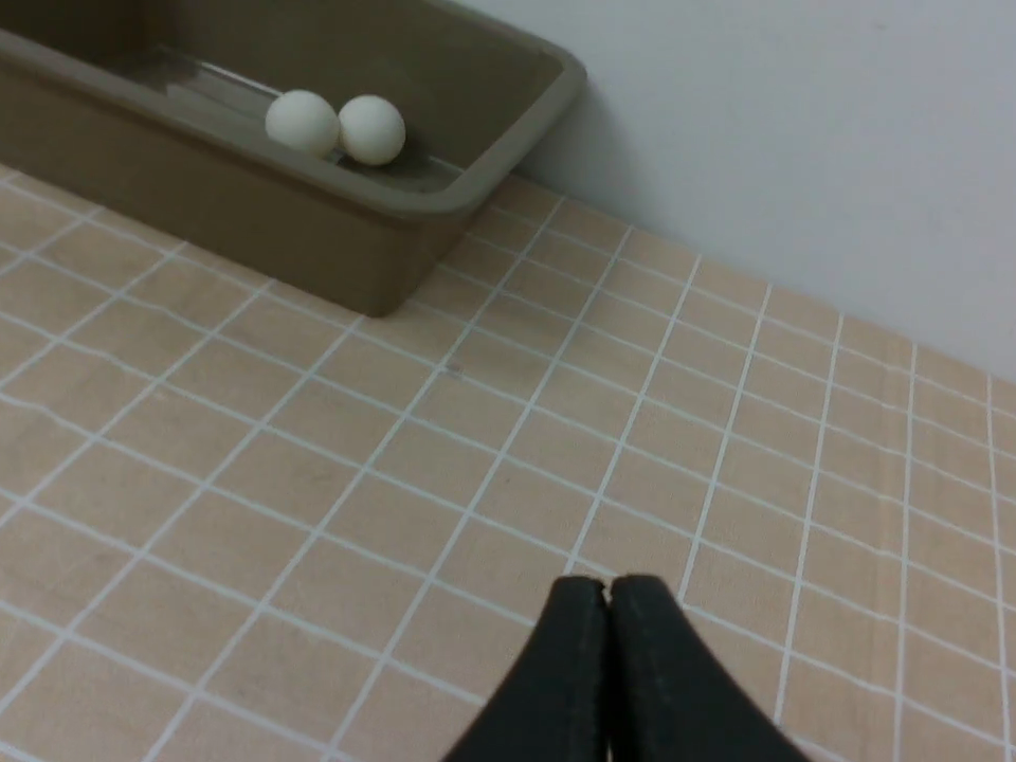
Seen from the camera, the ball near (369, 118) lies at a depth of 0.56 m.
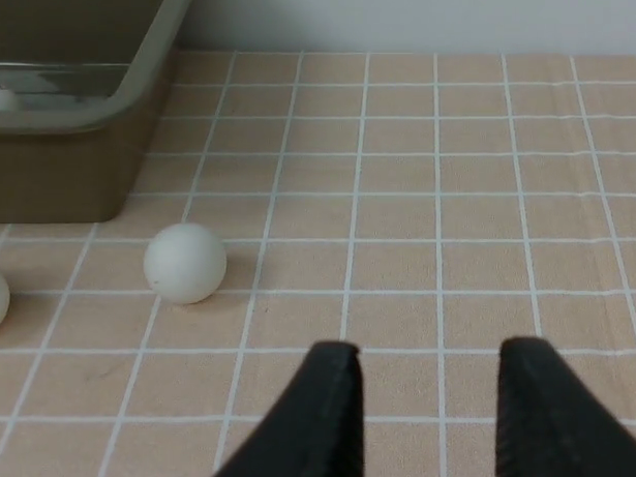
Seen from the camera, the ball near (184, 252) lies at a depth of 0.46 m.
